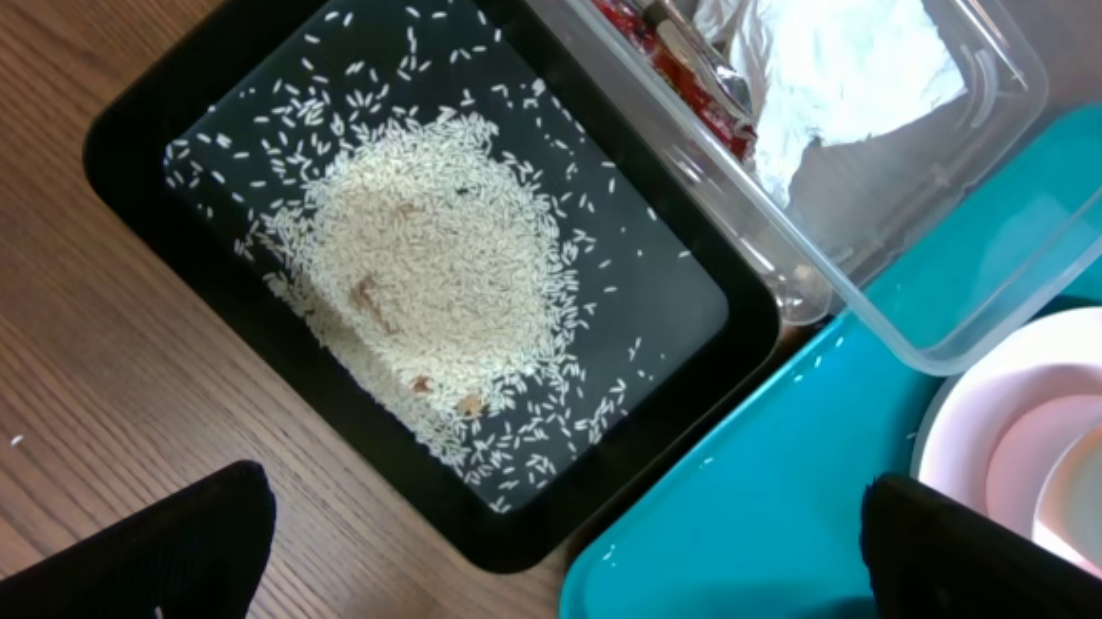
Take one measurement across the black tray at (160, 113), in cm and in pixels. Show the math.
Physical span: about 28.7 cm
Edges: (227, 2), (642, 469)
Span in pixels = sqrt((642 - 227)^2 + (469 - 2)^2) = 625 px
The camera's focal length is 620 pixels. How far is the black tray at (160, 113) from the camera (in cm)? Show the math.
Depth = focal length * physical span / span in pixels = 620 * 28.7 / 625 = 28.5 cm
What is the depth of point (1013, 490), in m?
0.308
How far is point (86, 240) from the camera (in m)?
0.295
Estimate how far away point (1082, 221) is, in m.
0.334
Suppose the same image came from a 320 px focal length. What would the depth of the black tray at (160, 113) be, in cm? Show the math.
Depth = focal length * physical span / span in pixels = 320 * 28.7 / 625 = 14.7 cm
